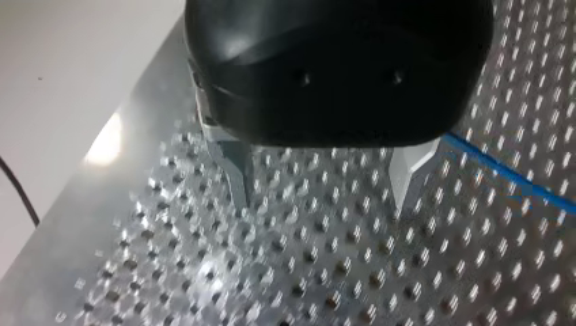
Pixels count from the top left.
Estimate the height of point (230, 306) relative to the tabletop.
0.000 metres
